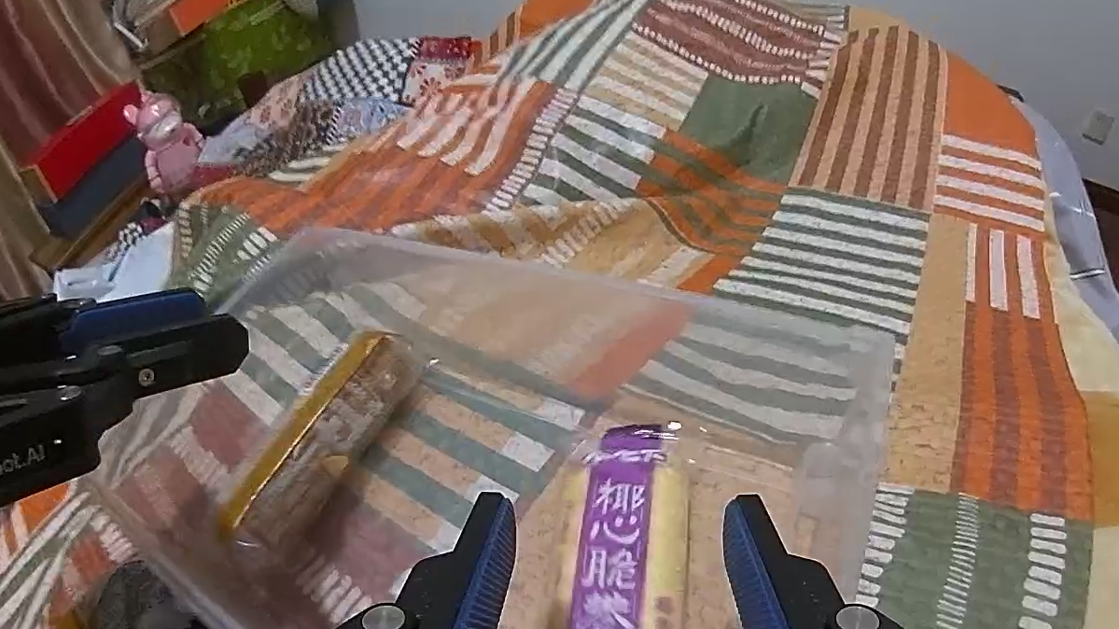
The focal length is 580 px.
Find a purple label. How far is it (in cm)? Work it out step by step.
Pixel: (619, 504)
Edges: (578, 541), (647, 549)
Size in the image = sqrt((647 - 578)^2 + (549 - 541)^2) = 69 px
Real size: about 2.1 cm
Depth = focal length * real size / size in the image = 580 * 2.1 / 69 = 17.7 cm
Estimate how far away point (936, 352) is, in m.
0.28
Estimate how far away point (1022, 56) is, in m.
1.01
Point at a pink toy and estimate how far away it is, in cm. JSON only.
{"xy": [173, 142], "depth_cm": 72.8}
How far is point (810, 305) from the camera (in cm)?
32.8
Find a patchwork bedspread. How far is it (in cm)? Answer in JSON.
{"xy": [655, 125], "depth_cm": 43.3}
